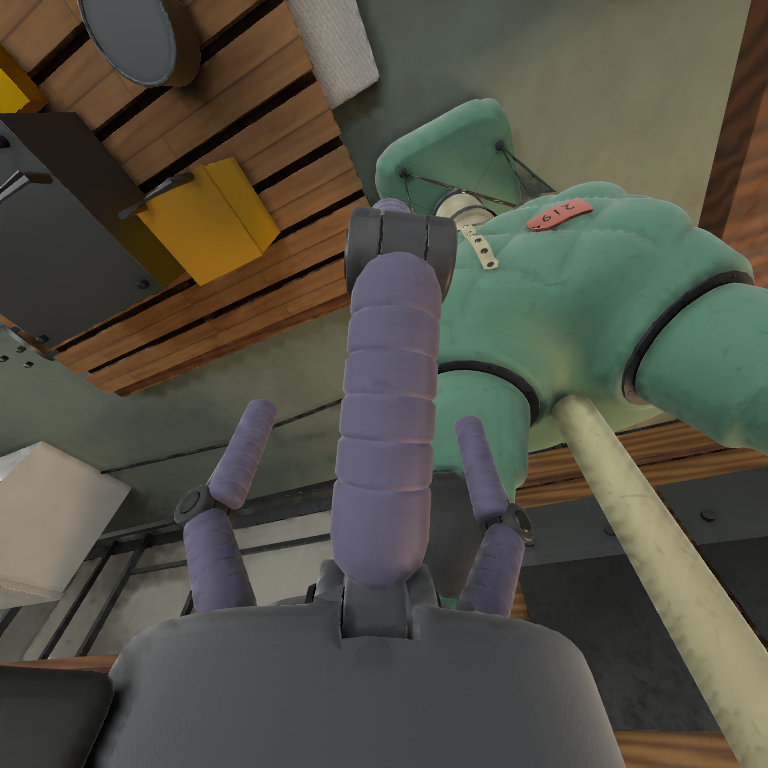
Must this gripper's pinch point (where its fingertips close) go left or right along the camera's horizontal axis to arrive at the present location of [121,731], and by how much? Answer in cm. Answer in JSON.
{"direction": "left", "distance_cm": 2.3}

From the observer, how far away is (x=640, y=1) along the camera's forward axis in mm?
845

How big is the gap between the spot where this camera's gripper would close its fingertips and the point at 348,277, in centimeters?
8.6

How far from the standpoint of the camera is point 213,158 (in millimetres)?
990

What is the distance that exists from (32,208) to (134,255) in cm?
24.9

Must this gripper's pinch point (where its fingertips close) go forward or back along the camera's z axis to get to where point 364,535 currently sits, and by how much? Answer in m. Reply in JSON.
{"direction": "back", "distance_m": 0.094}

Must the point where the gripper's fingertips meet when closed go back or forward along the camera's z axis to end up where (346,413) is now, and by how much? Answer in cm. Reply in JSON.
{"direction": "back", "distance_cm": 9.0}

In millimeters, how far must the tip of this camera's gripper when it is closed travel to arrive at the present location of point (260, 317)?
1403

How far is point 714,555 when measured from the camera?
4.049ft

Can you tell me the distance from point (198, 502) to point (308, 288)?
1.292 metres

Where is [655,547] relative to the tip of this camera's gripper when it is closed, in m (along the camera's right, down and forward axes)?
(0.245, 0.151, 0.138)

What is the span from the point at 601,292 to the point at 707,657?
12.21 inches

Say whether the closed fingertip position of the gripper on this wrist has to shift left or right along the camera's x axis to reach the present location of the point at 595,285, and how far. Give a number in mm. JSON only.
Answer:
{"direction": "right", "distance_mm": 226}

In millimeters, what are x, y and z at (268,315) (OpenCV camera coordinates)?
(-523, -310, 1376)

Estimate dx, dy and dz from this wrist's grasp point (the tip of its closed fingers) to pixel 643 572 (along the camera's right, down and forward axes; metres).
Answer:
(0.236, 0.174, 0.140)

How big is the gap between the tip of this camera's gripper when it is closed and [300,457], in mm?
2366

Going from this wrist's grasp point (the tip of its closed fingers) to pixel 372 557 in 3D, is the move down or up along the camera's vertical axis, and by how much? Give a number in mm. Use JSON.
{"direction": "down", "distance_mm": 27}

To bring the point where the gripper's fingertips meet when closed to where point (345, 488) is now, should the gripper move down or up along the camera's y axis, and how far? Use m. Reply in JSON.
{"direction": "down", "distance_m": 0.020}

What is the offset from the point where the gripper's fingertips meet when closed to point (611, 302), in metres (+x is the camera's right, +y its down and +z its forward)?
(0.245, -0.080, 0.190)

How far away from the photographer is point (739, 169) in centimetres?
40.8
